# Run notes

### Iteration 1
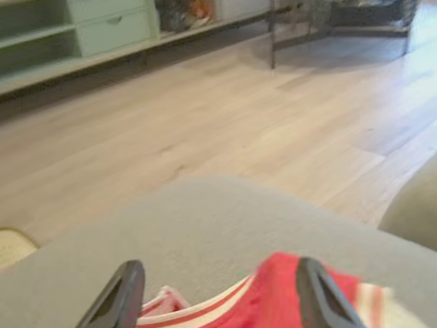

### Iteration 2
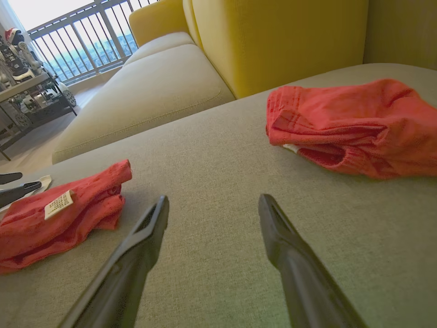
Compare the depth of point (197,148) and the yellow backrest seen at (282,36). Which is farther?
yellow backrest seen at (282,36)
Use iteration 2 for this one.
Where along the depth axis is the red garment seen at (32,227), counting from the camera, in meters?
0.19
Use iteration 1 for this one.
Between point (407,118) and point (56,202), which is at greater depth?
point (407,118)
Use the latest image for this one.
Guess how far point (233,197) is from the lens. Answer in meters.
0.21
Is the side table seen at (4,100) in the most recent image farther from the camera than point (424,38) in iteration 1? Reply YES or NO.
NO.
